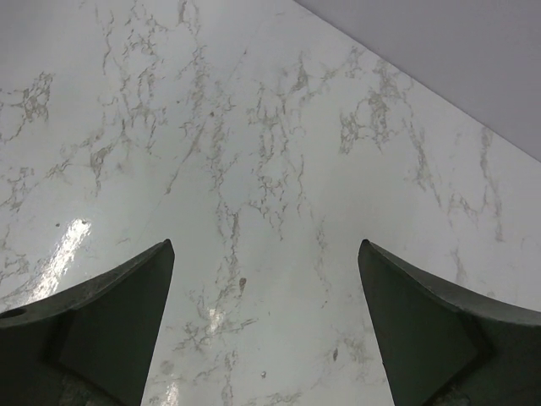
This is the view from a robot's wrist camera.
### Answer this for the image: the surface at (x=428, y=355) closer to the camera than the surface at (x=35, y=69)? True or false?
true

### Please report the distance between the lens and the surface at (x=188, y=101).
approx. 13.7 inches

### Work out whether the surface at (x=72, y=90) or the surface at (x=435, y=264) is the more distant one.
the surface at (x=435, y=264)

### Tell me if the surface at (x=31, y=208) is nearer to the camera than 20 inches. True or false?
true

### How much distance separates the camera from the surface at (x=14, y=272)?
approx. 11.7 inches

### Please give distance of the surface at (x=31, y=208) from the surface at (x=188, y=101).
approx. 7.2 inches

